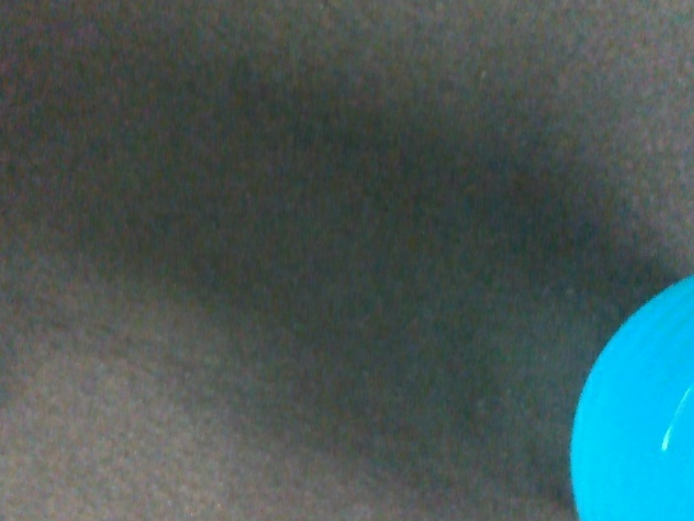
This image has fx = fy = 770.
How far is point (383, 218) to point (280, 266)?
(a) 0.4 inches
(b) 0.2 inches
(c) 0.9 inches
(d) 0.1 inches
c
Distance of point (264, 498) from the lens?
(a) 6.0 inches
(b) 3.1 inches
a
Any idea how far point (348, 372) is from point (567, 336)?
(a) 1.7 inches
(b) 1.0 inches
a
how far away is point (280, 266) from the camera in this shot
(a) 3.1 inches
(b) 6.0 inches
b
